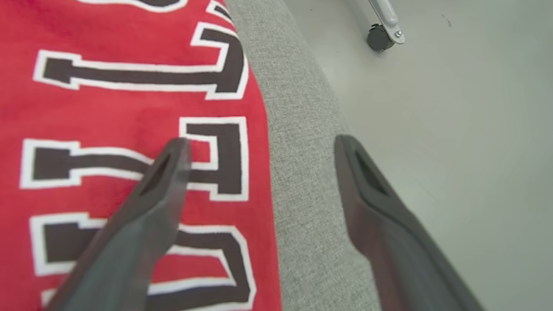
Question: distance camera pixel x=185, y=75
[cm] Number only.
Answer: 11.1

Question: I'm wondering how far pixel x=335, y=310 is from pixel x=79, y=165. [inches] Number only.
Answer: 5.3

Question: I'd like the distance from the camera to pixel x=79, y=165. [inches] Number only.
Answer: 3.4

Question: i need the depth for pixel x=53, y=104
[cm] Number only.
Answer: 9.0

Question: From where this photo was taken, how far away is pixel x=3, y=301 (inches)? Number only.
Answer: 2.8

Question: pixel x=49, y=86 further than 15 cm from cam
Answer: No.

